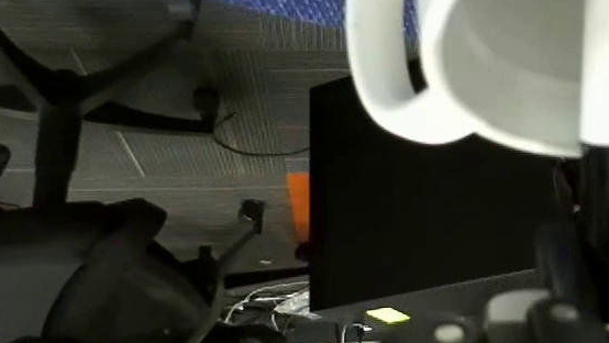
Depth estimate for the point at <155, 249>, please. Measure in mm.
Its depth is about 1454 millimeters.

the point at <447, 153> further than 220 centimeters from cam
nope

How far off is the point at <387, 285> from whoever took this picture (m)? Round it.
Estimated at 1.58 meters.

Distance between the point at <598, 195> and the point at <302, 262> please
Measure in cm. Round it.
Around 287 centimeters.

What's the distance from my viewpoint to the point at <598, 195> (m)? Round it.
It's 0.14 meters away.

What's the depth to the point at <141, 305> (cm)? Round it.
Approximately 147 centimeters.

